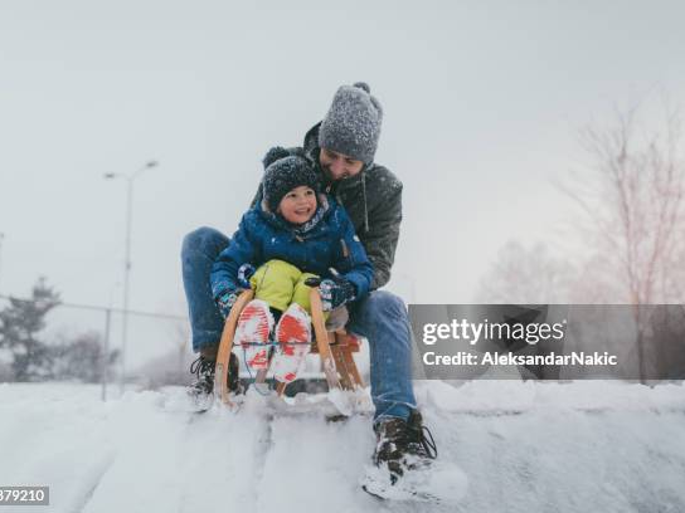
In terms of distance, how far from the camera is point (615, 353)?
10465 millimetres

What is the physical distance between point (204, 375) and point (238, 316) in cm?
50

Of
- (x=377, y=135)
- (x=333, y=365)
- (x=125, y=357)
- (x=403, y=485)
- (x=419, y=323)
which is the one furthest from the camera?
(x=125, y=357)

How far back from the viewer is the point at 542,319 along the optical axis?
755 centimetres

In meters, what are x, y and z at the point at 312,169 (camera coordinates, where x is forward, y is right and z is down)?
(2.63, -0.14, -0.41)

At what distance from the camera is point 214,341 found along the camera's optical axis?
2434mm

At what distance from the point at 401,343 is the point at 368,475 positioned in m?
0.51

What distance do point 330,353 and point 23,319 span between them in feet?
24.0

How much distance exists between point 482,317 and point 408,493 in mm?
5326

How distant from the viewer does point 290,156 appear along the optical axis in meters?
2.56

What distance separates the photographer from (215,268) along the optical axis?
2.33m

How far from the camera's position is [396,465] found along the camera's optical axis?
1.81 metres

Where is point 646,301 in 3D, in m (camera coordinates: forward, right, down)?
(9.54, 5.13, 0.75)

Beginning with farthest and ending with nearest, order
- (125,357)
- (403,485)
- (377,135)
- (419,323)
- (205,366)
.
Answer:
(125,357)
(419,323)
(377,135)
(205,366)
(403,485)

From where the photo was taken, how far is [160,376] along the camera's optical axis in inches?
528

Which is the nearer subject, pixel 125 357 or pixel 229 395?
pixel 229 395

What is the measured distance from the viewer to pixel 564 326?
26.6 ft

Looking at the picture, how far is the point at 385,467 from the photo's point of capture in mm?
1828

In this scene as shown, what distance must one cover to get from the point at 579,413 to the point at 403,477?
104 cm

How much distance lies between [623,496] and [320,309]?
4.24 ft

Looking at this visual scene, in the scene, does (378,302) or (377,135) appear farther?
(377,135)

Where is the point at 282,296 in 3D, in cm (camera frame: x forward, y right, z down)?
(221, -24, 16)
